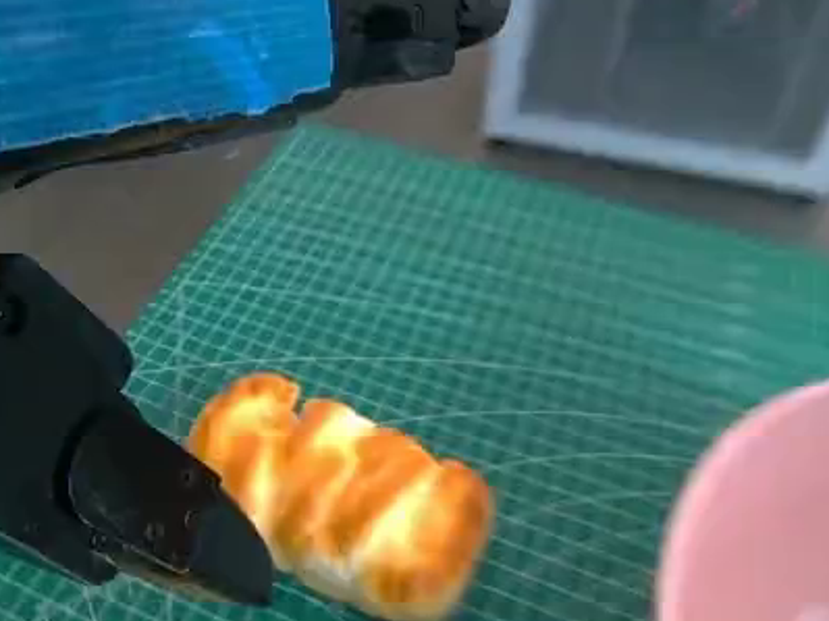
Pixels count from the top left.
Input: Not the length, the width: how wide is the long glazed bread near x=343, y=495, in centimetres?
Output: 5.8
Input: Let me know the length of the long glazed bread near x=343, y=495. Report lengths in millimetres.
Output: 110
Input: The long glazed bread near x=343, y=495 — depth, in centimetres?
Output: 27.3
